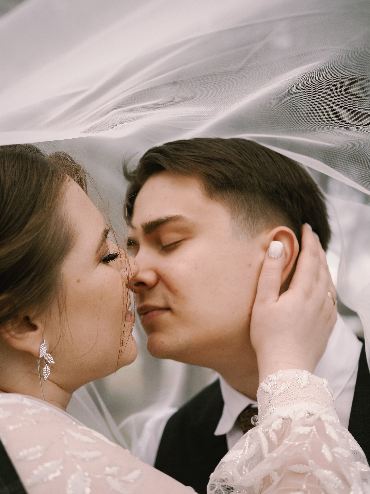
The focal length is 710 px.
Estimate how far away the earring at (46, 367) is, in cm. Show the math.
Endpoints: (44, 339), (44, 400)
Physical size ≈ 5.3 cm
Apparent size = 400 − 339 = 61 px
Distance from the camera = focal length × physical size / apparent size = 710 × 5.3 / 61 = 61.7 cm
